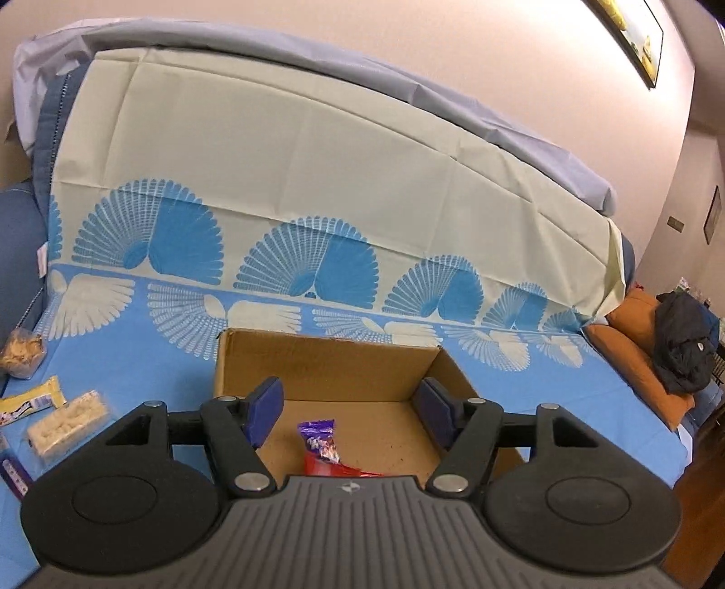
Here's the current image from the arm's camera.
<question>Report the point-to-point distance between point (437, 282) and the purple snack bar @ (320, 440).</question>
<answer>As the crow flies, point (437, 282) to the purple snack bar @ (320, 440) is 0.506 metres.</answer>
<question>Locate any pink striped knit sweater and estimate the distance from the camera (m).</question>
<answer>I can't see the pink striped knit sweater here.</answer>
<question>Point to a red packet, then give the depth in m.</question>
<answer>(331, 469), 0.298 metres</answer>
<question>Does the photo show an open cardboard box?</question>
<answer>yep</answer>
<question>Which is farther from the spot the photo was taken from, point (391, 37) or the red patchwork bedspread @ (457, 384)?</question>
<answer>I can't spot any red patchwork bedspread.</answer>
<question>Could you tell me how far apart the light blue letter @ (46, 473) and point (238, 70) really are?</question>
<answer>This photo doesn't show any light blue letter.</answer>
